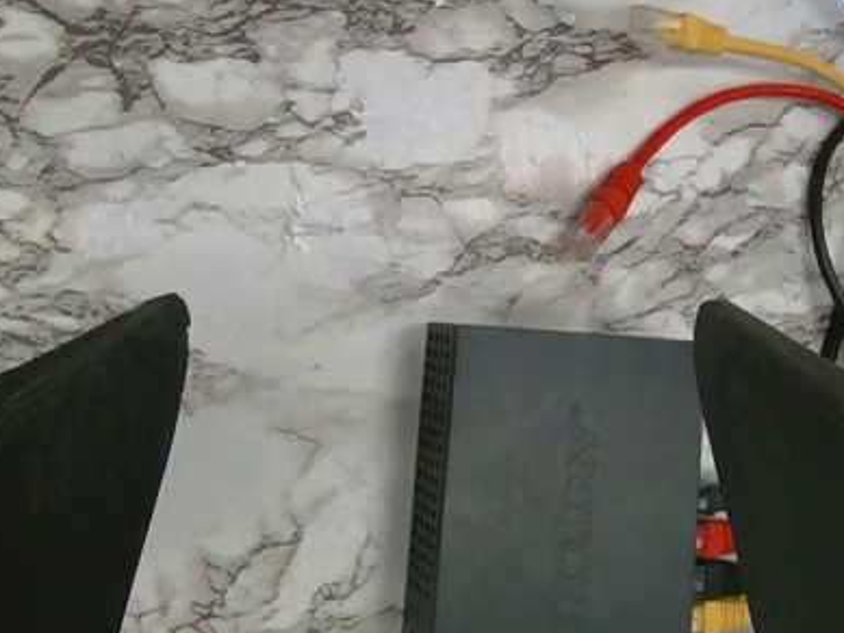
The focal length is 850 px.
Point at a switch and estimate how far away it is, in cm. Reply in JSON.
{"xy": [558, 527], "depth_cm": 27.9}
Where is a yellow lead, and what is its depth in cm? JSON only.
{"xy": [753, 50], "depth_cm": 34.7}
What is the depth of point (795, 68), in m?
0.370
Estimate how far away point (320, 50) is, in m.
0.285
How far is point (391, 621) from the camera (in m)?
0.280
